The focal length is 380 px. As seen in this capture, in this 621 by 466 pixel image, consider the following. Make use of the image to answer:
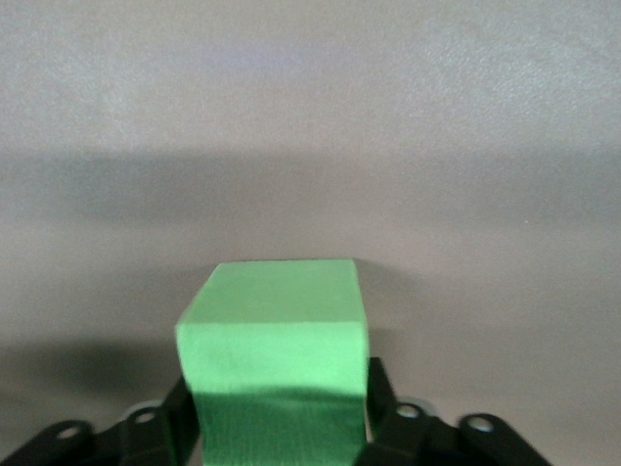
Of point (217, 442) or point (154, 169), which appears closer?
point (217, 442)

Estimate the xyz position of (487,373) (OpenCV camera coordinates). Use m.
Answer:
(0.084, 0.067, 0.178)

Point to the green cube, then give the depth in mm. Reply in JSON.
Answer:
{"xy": [276, 340], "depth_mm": 121}

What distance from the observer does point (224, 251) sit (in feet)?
0.55

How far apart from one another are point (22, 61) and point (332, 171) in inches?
5.17

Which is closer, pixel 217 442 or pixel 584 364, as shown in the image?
pixel 217 442

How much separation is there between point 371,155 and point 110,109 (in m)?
0.11

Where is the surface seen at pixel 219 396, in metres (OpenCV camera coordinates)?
(-0.030, 0.054, 0.124)

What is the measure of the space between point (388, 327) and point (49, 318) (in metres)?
0.16

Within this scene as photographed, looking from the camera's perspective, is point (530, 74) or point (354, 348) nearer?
point (354, 348)

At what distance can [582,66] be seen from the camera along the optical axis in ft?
0.46

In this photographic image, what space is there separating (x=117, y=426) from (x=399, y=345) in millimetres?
118

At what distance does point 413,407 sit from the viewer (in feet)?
0.37

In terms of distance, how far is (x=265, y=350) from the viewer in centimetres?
12.1

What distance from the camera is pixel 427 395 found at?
18.2 centimetres

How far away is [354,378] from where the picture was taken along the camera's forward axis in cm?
12.1

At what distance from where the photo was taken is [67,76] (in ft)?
0.50

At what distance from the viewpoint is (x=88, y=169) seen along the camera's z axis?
0.528 feet
